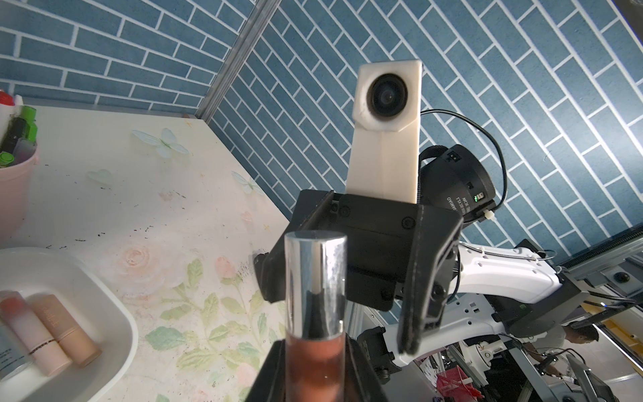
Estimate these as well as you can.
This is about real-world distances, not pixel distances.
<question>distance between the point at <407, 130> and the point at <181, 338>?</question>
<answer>roughly 0.392 m</answer>
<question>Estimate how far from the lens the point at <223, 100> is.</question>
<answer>It's roughly 0.729 m from the lens.</answer>
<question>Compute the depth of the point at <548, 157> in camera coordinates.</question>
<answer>Its depth is about 0.520 m.</answer>
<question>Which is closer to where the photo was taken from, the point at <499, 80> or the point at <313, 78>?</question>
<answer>It's the point at <499, 80>.</answer>
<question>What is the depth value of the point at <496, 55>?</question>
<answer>0.493 m, roughly.</answer>
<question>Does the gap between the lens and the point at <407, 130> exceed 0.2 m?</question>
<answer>No.</answer>
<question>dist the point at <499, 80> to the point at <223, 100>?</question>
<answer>My estimate is 0.746 m.</answer>
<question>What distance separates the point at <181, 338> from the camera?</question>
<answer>Looks like 0.337 m.</answer>
